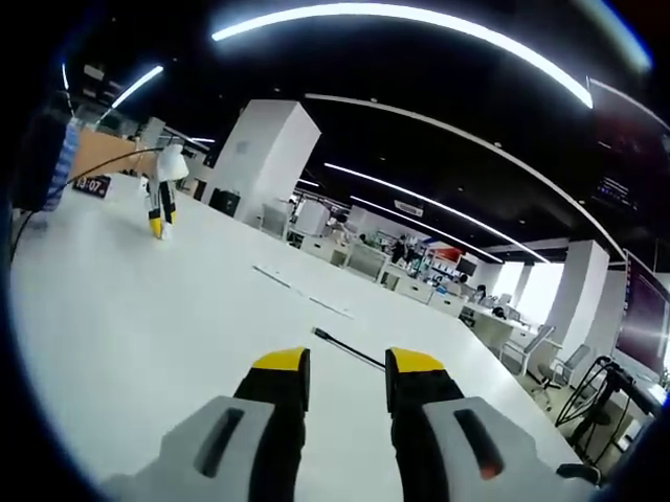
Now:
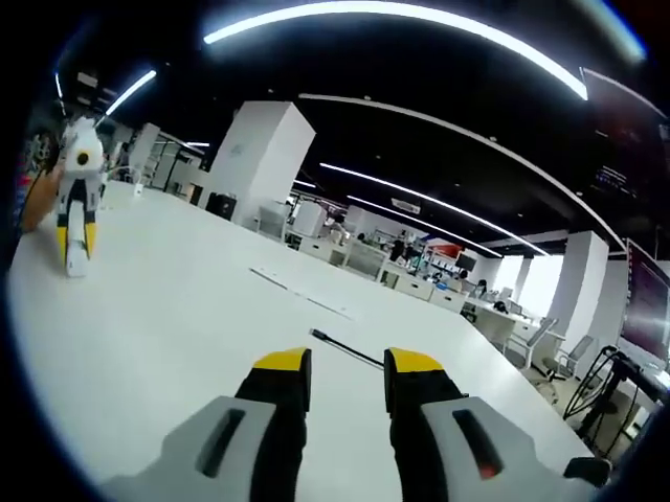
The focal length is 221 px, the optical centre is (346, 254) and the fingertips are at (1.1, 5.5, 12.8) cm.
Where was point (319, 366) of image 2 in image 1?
[319, 366]
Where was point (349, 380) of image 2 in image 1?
[350, 379]
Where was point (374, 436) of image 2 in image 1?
[373, 436]
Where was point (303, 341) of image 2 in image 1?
[302, 340]
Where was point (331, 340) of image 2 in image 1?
[333, 340]
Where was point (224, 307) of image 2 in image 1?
[229, 305]
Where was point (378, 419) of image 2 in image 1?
[378, 420]
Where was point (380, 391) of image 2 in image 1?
[381, 391]
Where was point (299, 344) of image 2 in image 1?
[298, 344]
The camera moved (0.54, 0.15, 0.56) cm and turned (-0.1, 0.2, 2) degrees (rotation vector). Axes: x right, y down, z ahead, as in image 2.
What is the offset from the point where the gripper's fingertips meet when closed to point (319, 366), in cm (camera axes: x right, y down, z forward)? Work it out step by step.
In image 1: (319, 366)
Lens distortion: small
With the camera's turn undone = (319, 366) rotated by (0.1, -0.2, -2) degrees = (322, 366)
Disparity in x = 322 − 319 = 3 px, too small to triangulate
Estimated depth ≈ 24.9 cm
Right of the camera ≈ -3.4 cm
Down from the camera ≈ 14.0 cm
From the fingertips = (right, down, depth) − fingertips = (-3.4, 14.0, 24.9) − (1.1, 5.5, 12.8) = (-4.5, 8.5, 12.1) cm
Between the fingers? no
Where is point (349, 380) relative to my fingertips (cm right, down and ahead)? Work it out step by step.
In image 1: (350, 379)
Lens distortion: too large to triangulate
Estimated depth ≈ 24.0 cm
Right of the camera ≈ 0.3 cm
Down from the camera ≈ 15.4 cm
From the fingertips = (right, down, depth) − fingertips = (0.3, 15.4, 24.0) − (1.1, 5.5, 12.8) = (-0.8, 9.9, 11.2) cm
Between the fingers? no
